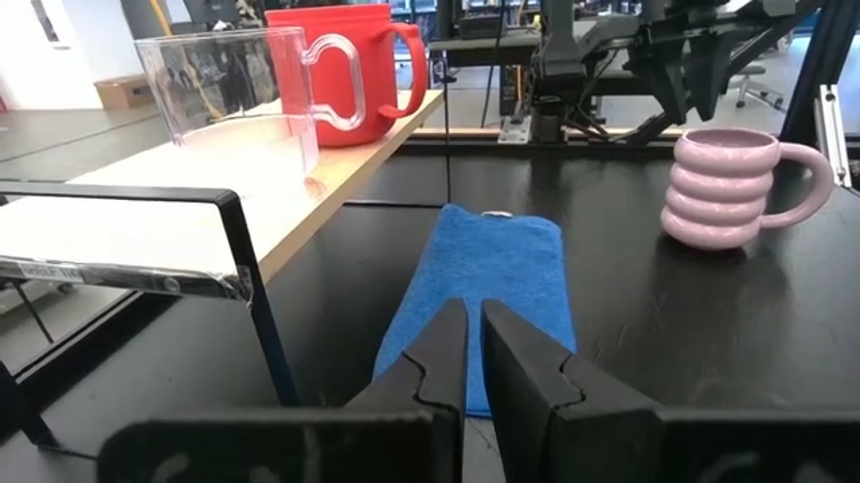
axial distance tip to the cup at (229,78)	9.9 cm.
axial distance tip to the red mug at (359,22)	21.9 cm.
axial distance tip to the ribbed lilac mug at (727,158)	29.6 cm.
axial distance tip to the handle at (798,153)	30.8 cm.
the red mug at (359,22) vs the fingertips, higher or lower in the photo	Higher.
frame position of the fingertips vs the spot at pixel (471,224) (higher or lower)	Lower.
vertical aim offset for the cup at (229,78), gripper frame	6.0 cm up.
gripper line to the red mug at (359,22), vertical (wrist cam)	9.7 cm up.
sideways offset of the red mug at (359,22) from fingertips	5.9 cm left.
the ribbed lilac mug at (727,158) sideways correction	25.4 cm right.
